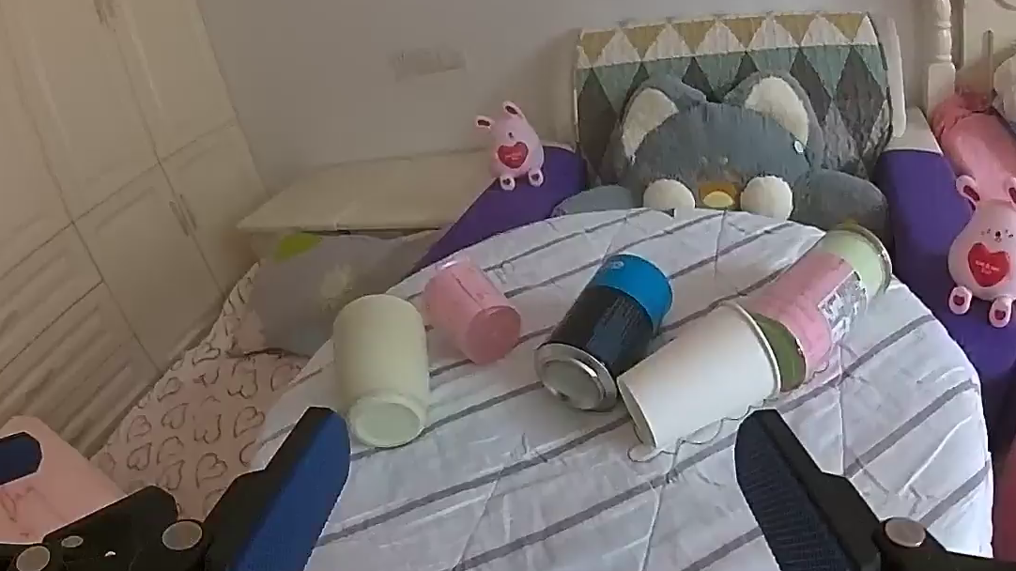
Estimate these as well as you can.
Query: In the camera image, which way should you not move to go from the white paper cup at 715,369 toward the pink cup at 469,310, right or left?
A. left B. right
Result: B. right
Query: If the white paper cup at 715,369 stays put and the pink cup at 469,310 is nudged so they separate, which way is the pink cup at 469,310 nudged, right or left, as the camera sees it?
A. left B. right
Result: A. left
